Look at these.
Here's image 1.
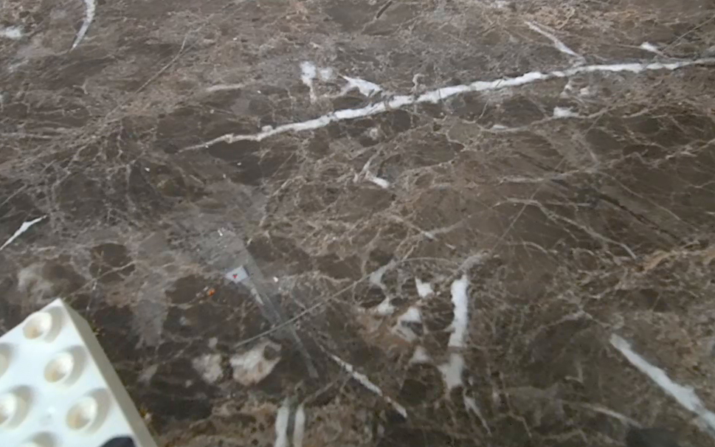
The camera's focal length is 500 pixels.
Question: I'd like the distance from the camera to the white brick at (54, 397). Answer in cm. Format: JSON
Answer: {"value_cm": 15.1}

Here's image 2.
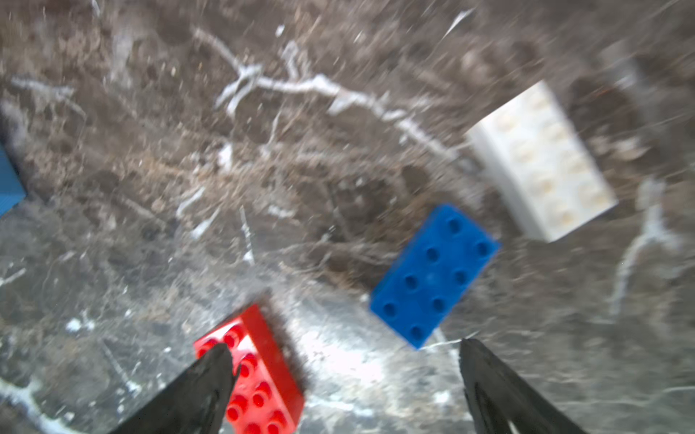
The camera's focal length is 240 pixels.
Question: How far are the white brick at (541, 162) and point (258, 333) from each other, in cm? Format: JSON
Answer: {"value_cm": 16.6}

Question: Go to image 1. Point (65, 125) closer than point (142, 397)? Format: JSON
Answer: {"value": false}

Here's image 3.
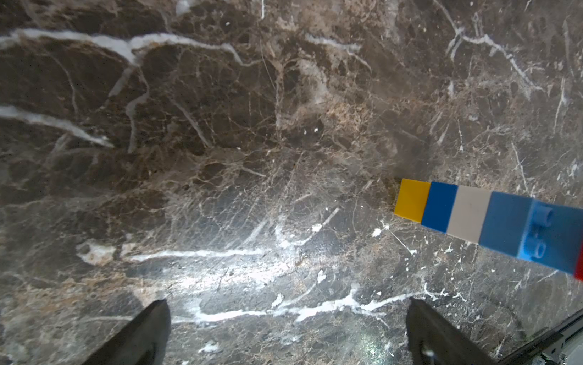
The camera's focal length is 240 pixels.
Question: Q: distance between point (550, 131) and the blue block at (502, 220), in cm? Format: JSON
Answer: {"value_cm": 30.8}

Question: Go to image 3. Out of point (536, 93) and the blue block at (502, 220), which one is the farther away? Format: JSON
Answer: {"value": "point (536, 93)"}

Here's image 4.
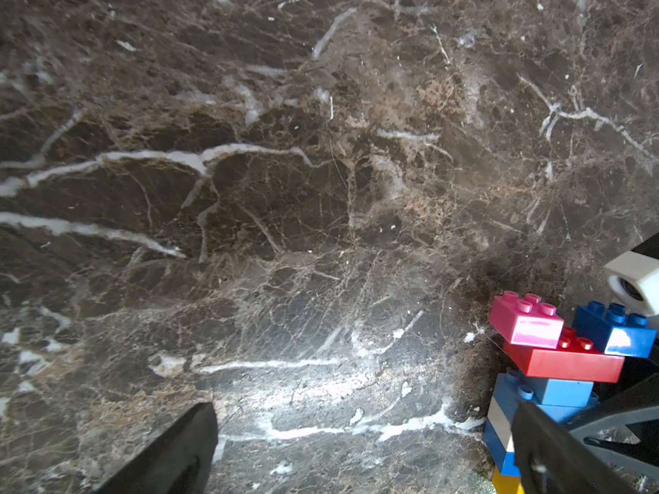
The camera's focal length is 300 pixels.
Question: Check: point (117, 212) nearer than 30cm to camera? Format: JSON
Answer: {"value": true}

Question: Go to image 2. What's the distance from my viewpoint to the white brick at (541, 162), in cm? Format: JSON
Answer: {"value_cm": 11.3}

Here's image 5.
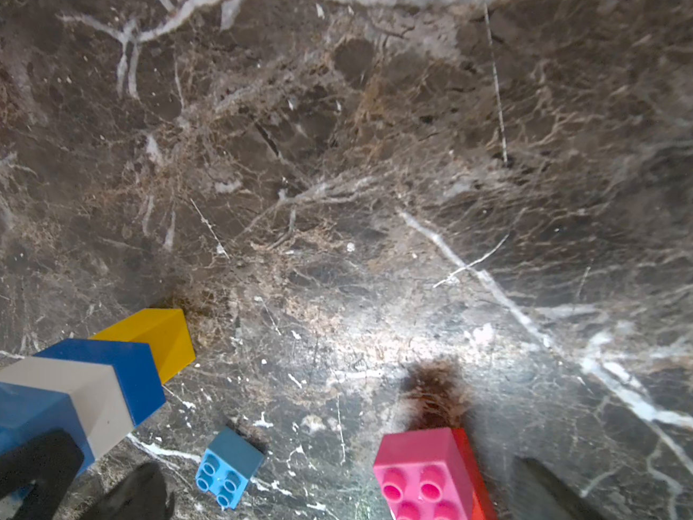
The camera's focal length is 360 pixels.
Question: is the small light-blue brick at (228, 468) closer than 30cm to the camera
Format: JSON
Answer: {"value": true}

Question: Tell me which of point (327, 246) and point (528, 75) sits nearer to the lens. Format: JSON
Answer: {"value": "point (528, 75)"}

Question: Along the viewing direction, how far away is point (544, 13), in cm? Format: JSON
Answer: {"value_cm": 12.1}

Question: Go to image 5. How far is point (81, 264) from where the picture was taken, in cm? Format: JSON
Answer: {"value_cm": 23.2}

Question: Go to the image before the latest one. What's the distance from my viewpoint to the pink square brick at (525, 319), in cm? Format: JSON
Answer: {"value_cm": 16.9}

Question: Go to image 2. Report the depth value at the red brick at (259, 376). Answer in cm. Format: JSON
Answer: {"value_cm": 12.8}

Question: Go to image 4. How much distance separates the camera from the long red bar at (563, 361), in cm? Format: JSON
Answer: {"value_cm": 17.2}

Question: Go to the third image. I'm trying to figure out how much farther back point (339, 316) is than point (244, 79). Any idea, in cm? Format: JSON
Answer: {"value_cm": 6.2}

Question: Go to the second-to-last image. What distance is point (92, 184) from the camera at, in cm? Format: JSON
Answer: {"value_cm": 15.6}

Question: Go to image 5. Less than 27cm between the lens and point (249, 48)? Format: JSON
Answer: {"value": true}

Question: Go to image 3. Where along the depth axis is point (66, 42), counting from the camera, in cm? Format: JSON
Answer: {"value_cm": 11.0}

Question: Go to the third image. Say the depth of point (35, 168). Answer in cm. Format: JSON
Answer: {"value_cm": 11.2}

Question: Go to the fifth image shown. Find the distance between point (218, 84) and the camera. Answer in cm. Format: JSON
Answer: {"value_cm": 16.6}

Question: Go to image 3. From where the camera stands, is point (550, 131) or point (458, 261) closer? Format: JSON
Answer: {"value": "point (458, 261)"}

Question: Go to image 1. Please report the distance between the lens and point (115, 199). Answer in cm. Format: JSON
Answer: {"value_cm": 21.1}

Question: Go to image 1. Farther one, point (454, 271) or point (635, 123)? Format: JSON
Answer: {"value": "point (635, 123)"}

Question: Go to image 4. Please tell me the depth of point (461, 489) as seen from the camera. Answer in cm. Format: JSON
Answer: {"value_cm": 22.6}

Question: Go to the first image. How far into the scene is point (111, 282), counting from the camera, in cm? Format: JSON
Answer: {"value_cm": 19.2}

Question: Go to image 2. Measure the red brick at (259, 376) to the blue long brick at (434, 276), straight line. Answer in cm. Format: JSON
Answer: {"value_cm": 10.3}

